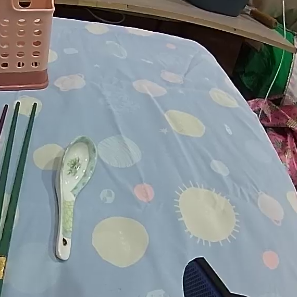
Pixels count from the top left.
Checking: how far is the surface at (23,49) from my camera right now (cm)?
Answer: In camera coordinates, the surface at (23,49) has a depth of 35.2 cm.
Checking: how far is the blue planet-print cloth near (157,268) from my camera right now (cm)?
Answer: In camera coordinates, the blue planet-print cloth near (157,268) has a depth of 24.4 cm.
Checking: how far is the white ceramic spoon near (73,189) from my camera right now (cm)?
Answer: In camera coordinates, the white ceramic spoon near (73,189) has a depth of 27.8 cm.
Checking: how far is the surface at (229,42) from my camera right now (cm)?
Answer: In camera coordinates, the surface at (229,42) has a depth of 91.7 cm.
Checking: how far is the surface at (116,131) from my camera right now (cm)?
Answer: In camera coordinates, the surface at (116,131) has a depth of 35.7 cm.
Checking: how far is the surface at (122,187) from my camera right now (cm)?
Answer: In camera coordinates, the surface at (122,187) has a depth of 29.7 cm.
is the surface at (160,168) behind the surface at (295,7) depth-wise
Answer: No.
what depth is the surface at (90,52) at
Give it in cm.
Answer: From the lens, the surface at (90,52) is about 50.7 cm away.
